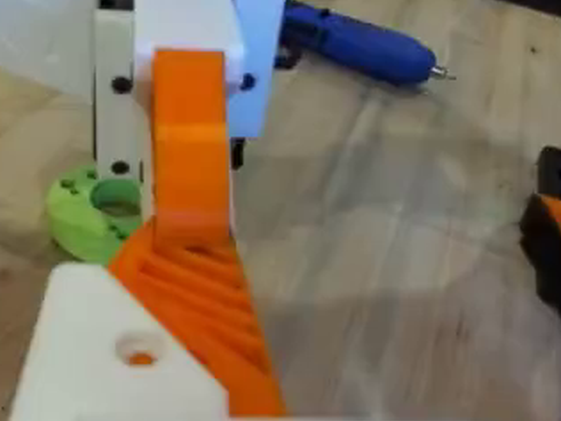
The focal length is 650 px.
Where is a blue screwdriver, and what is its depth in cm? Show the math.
Pixel: (373, 50)
Edges: (360, 72), (376, 25)
Span in the image = √((376 - 360)² + (72 - 25)²) = 50 px
Real span ≈ 4.7 cm
Distance from the camera = focal length · real span / span in the image = 650 · 4.7 / 50 = 61.1 cm
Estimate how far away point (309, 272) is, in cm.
40.9
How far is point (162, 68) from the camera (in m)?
0.169
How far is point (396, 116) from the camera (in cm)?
58.8
